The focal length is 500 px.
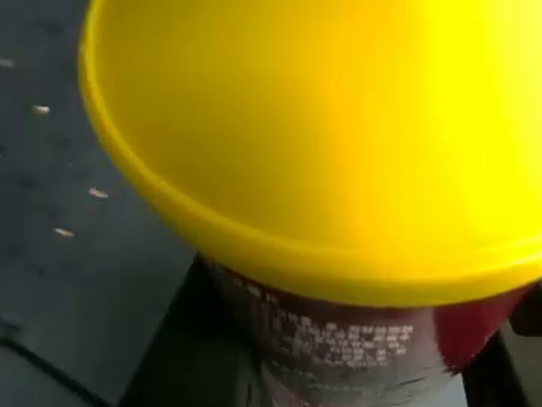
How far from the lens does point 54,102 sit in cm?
24.6

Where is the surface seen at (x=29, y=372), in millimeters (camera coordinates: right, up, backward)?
(-119, -84, -260)

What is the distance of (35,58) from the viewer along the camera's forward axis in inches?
9.07

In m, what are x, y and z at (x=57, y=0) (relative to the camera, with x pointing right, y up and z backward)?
(-0.093, 0.088, -0.229)

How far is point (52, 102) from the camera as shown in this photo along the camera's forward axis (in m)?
0.245

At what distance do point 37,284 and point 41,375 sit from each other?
48 mm

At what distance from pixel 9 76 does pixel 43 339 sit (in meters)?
0.132

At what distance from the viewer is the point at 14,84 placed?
8.89 inches

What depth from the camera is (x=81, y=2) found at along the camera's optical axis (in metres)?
0.239

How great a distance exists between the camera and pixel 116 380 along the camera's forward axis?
25.3 cm

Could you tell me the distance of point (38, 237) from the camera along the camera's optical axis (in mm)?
268

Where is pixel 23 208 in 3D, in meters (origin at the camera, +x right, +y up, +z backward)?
(-0.118, -0.002, -0.253)

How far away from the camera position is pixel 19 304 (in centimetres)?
27.3

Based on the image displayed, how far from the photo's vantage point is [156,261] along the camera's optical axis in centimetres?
28.4

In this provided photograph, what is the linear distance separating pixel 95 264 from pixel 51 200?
0.141 ft

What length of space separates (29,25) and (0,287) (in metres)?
0.127

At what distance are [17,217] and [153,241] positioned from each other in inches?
2.69
